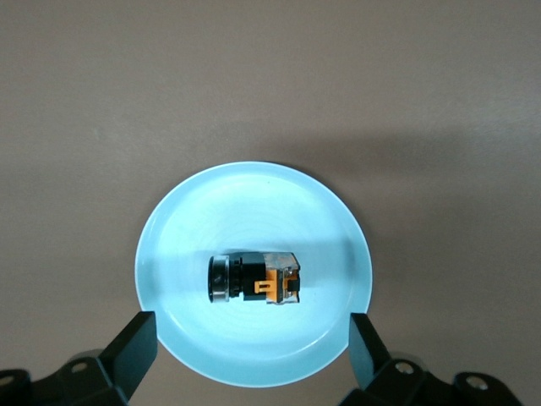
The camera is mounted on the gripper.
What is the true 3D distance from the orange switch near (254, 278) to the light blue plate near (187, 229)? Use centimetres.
7.0 centimetres

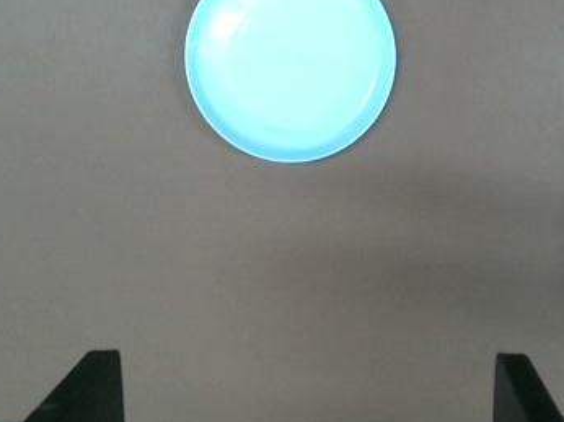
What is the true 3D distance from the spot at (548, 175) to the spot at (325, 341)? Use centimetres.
27.1 centimetres

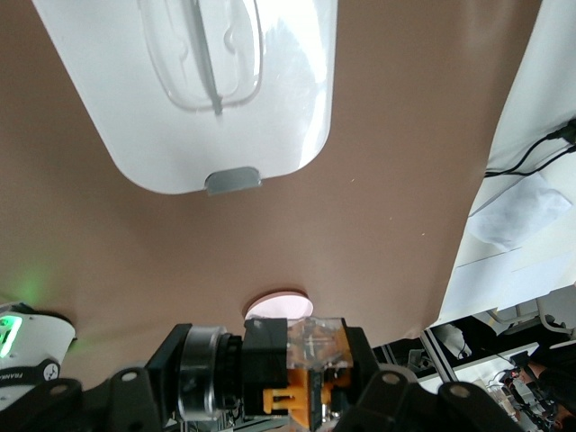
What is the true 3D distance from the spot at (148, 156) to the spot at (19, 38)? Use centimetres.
21.1 centimetres

